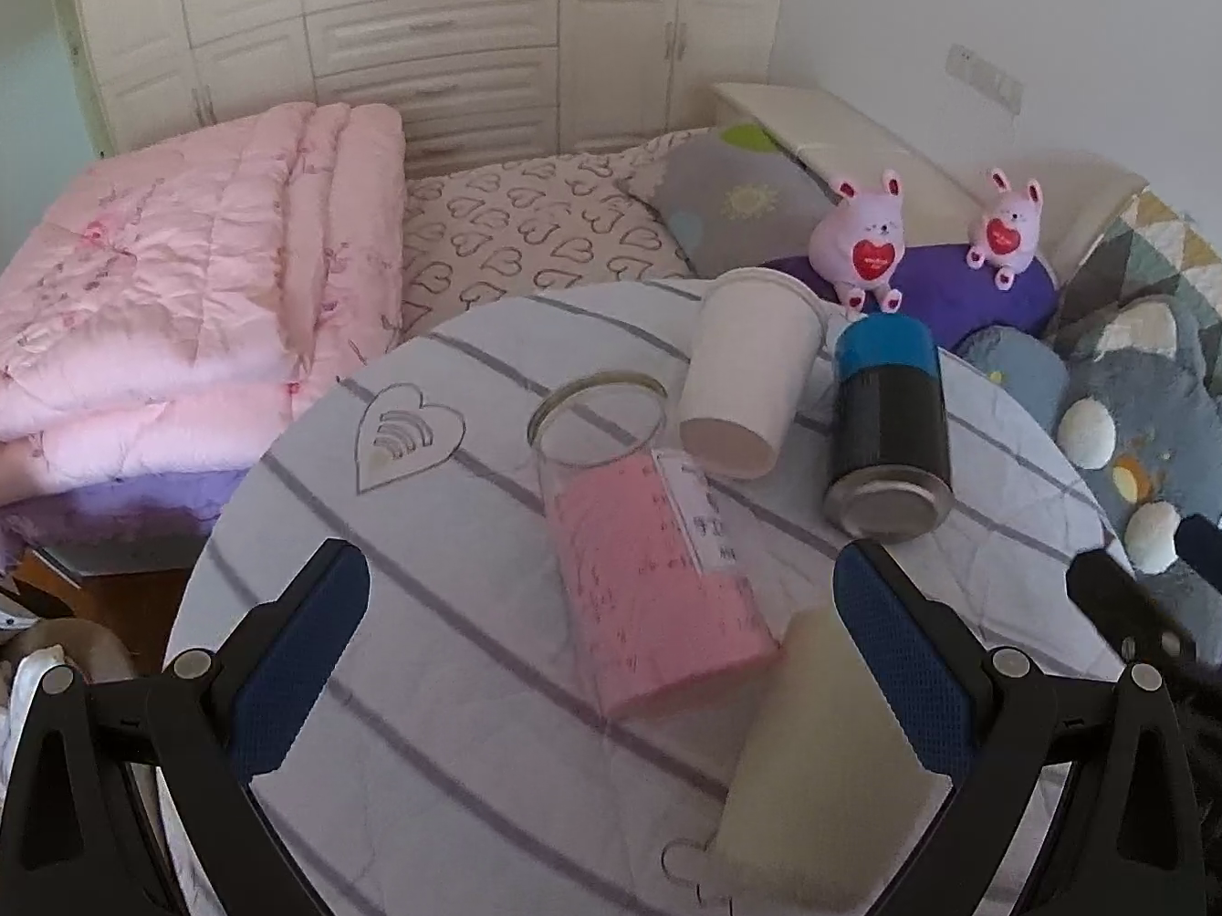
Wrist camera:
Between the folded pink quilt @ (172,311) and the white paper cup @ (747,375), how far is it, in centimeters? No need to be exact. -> About 72 centimeters
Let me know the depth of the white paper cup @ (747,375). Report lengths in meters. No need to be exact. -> About 0.25 meters
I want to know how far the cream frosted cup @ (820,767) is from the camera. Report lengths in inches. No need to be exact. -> About 5 inches
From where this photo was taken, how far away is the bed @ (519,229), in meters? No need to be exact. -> About 1.15 meters
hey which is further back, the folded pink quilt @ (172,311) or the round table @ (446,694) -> The folded pink quilt
